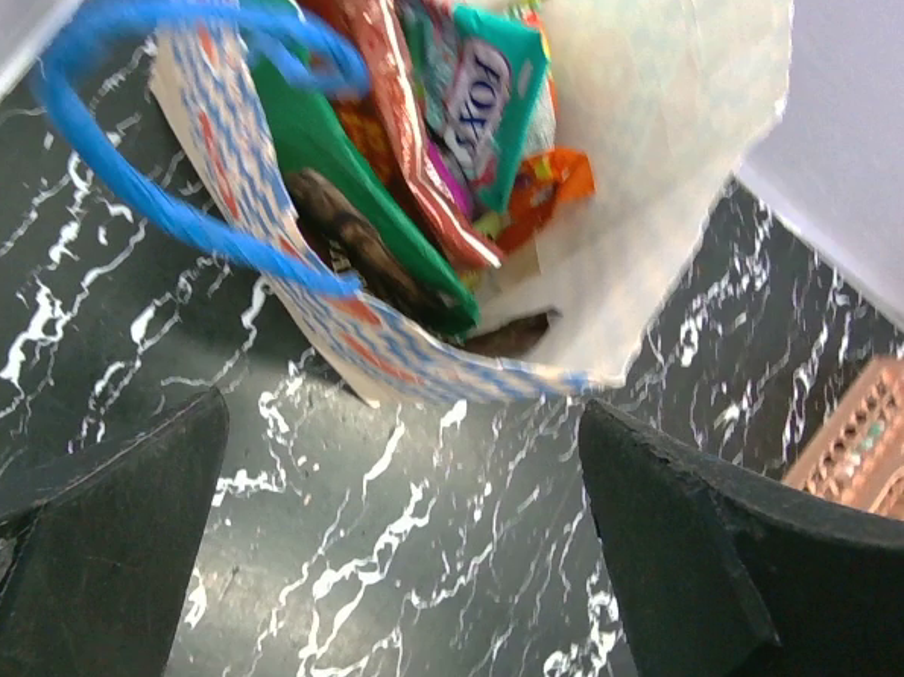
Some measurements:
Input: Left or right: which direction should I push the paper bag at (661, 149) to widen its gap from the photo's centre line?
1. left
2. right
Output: 2
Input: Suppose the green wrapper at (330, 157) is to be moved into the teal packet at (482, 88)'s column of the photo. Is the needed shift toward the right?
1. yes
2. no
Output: 1
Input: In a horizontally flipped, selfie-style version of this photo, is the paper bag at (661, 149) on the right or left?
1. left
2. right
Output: 1
